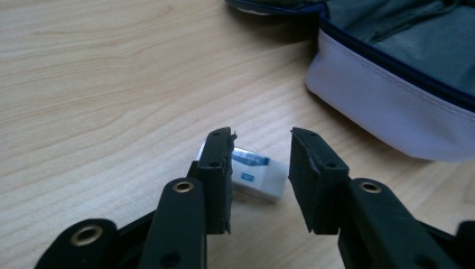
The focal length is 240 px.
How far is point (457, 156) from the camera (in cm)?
10.4
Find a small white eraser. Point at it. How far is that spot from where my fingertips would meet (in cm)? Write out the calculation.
Where the fingertips would meet: pixel (258, 150), depth ~ 11.4 cm
Small white eraser: pixel (254, 172), depth ~ 11.2 cm
Ahead = object depth - fingertip depth = 11.2 - 11.4 = -0.2 cm
Right of the fingertips ~ -0.2 cm
Down from the fingertips ~ 1.0 cm
Total distance = sqrt(ahead**2 + right**2 + down**2) = sqrt((-0.2)**2 + (-0.2)**2 + 1.0**2) = 1.0 cm
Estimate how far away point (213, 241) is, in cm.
10.6
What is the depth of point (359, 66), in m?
0.118
